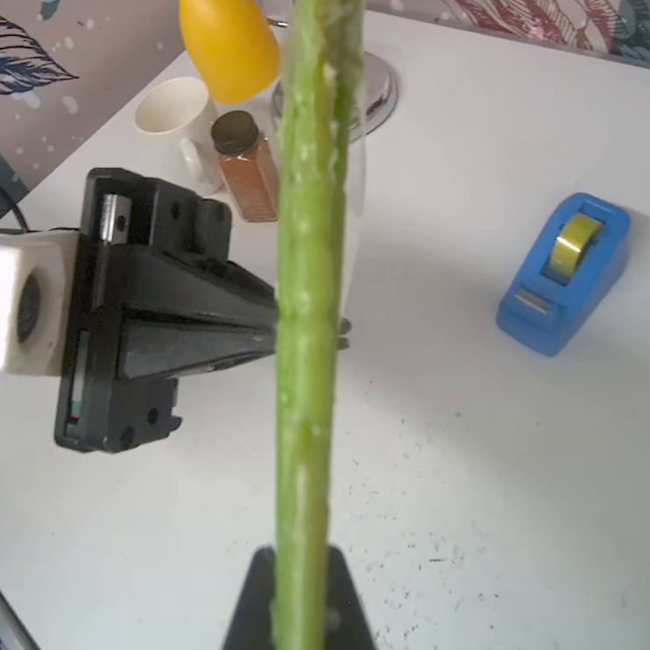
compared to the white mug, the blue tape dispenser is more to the right in this shot.
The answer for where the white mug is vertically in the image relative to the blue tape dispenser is up.
